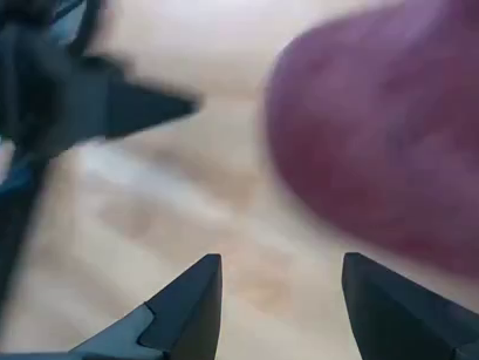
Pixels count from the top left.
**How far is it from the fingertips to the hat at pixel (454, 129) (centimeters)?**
13.8 centimetres

